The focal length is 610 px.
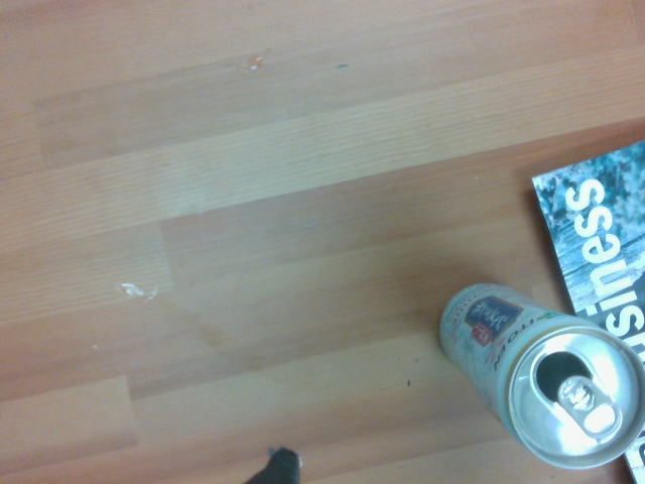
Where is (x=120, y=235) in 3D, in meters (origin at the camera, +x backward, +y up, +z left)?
(-0.371, 0.000, 0.123)

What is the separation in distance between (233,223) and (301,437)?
13.6 centimetres

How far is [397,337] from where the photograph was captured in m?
0.37

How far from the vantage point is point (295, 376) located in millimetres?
371

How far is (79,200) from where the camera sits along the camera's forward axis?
371 mm

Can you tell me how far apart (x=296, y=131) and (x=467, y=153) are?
4.12 inches

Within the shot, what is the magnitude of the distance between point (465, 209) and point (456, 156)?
0.03m

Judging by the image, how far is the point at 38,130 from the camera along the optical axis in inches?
14.59

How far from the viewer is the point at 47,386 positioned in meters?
0.37

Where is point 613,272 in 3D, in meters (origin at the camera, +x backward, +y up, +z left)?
(-0.358, -0.021, -0.168)

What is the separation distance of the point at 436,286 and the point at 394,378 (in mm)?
61

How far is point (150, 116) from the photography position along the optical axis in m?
0.37

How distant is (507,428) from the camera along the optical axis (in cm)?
23.5

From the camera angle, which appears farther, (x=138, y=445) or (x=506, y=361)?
(x=138, y=445)

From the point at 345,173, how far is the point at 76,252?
0.554 feet

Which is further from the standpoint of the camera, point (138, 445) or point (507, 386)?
point (138, 445)

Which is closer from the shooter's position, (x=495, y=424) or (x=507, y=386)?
(x=507, y=386)

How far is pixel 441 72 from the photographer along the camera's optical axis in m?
0.37

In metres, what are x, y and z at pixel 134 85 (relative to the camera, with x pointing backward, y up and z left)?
(-0.372, 0.091, 0.114)

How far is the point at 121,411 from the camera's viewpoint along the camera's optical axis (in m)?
0.37

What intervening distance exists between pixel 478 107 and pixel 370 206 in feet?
0.29
